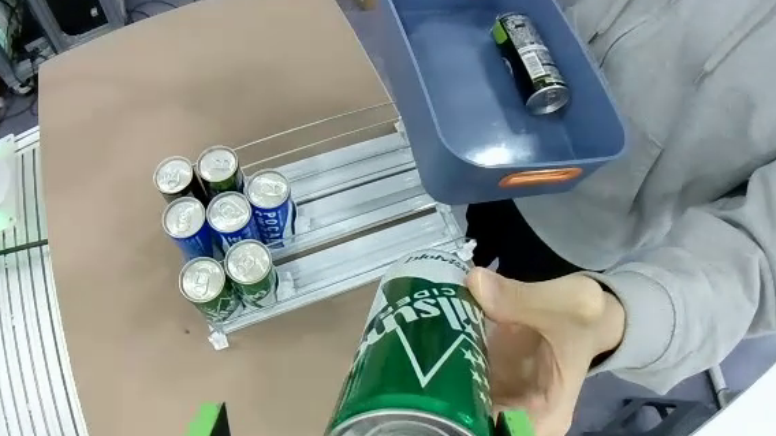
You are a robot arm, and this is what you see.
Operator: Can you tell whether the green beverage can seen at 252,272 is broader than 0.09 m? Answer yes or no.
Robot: No.
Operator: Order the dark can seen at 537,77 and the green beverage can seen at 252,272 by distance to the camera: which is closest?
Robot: The dark can.
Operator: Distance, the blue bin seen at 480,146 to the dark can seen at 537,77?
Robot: 0.098 m.
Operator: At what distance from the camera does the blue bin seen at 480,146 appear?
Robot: 0.478 m.
